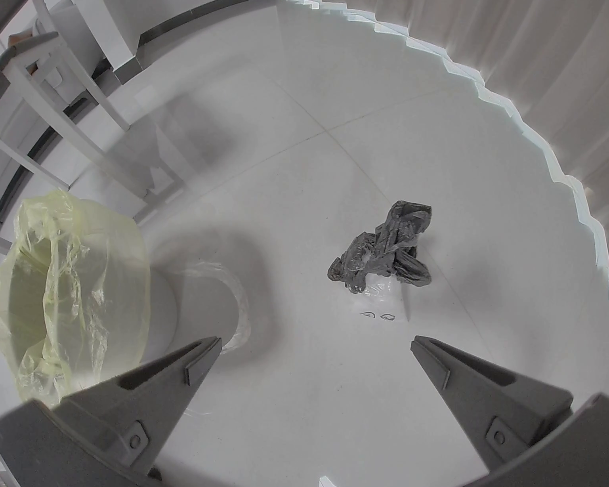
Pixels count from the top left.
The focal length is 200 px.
From the camera, how far is the spot at [474, 275]? Answer: 320 millimeters
Say the depth of the spot at [214, 241]. Answer: 378 millimeters
Depth of the spot at [417, 136] from the viewer? Answer: 423 millimeters
Kindly provide the distance between the spot at [214, 241] and the spot at [245, 174]. Answer: 155 millimeters
